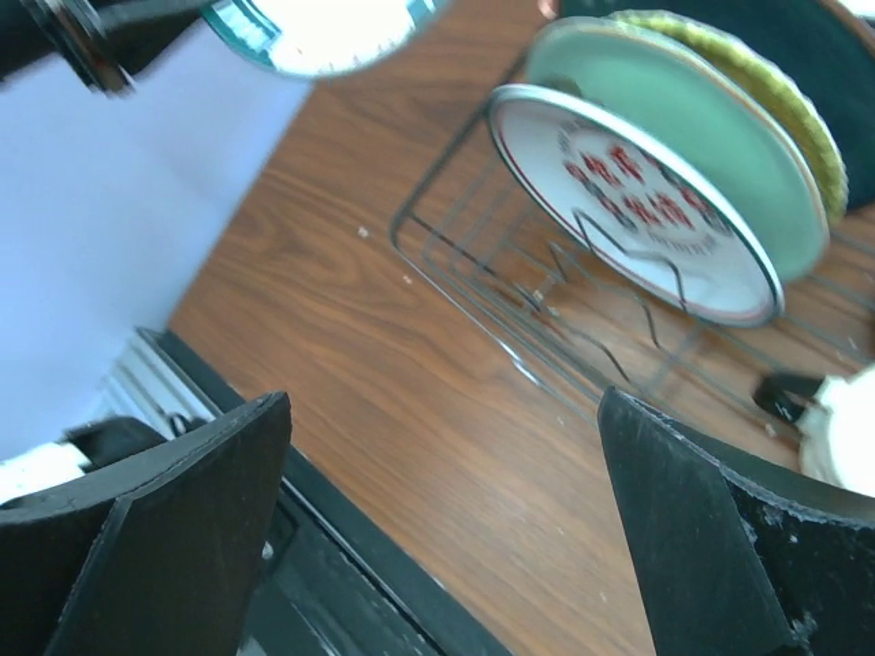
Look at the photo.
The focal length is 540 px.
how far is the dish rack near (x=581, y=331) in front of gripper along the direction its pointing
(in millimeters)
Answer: Around 187 millimeters to go.
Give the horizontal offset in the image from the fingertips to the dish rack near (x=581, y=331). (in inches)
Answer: 4.1 inches to the right to line up with the dish rack near (x=581, y=331).
